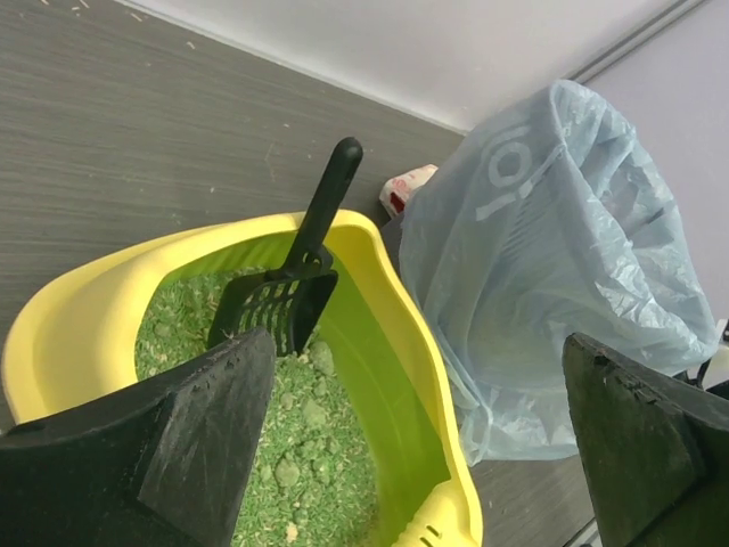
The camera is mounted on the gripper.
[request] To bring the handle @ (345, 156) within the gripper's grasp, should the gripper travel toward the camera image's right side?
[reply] no
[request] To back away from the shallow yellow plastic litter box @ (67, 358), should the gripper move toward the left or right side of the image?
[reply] right
